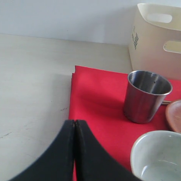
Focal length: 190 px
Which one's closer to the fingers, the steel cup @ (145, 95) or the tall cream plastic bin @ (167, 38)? steel cup
